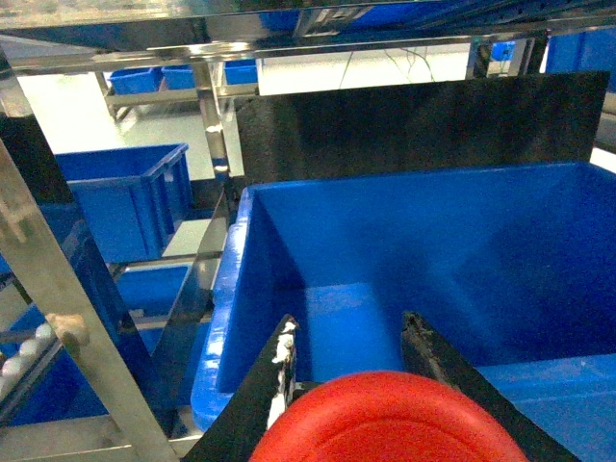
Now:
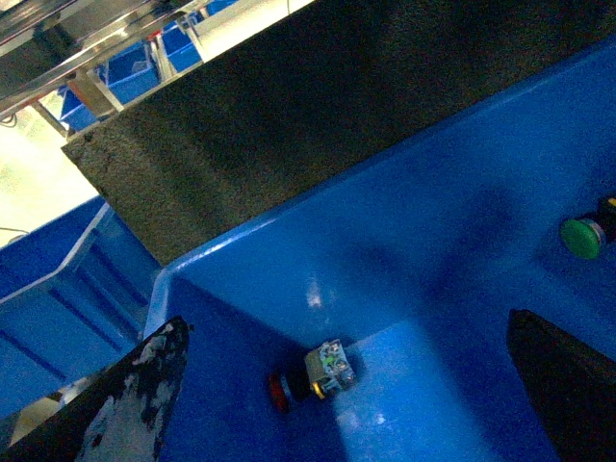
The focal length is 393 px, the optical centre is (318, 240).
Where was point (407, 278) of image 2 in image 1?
[376, 254]
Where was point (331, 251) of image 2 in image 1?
[343, 216]
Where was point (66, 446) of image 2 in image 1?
on the gripper
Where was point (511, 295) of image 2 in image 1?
[431, 287]
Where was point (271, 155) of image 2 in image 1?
[335, 149]
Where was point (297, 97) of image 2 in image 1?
[361, 126]
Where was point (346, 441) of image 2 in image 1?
[310, 326]
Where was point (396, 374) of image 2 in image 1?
[350, 305]
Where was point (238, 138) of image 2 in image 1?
[322, 133]
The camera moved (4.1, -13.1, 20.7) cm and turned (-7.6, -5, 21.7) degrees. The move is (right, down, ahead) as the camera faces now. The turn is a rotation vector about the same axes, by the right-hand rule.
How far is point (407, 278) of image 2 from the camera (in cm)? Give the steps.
Same point in image 1: (376, 254)
Lens distortion: small
Corrected for the turn = (376, 254) rotated by (7.6, 5, -21.7) degrees = (403, 173)
Disparity in y = 173 − 278 = -105 px
Pixels from centre = 173 − 240 = -67 px
Depth = (focal length × move down − pixels from centre × move ahead) ÷ disparity = (393 × (-13.1) − (-67) × 20.7) ÷ (-105) = (-5148.3 − (-1386.9)) ÷ (-105) = -3761.4 ÷ (-105) = 35.8 cm
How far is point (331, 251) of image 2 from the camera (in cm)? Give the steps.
Same point in image 1: (343, 216)
Lens distortion: small
Corrected for the turn = (343, 216) rotated by (7.6, 5, -21.7) degrees = (357, 149)
Disparity in y = 149 − 251 = -102 px
Pixels from centre = 149 − 240 = -91 px
Depth = (focal length × move down − pixels from centre × move ahead) ÷ disparity = (393 × (-13.1) − (-91) × 20.7) ÷ (-102) = (-5148.3 − (-1883.7)) ÷ (-102) = -3264.6 ÷ (-102) = 32.0 cm
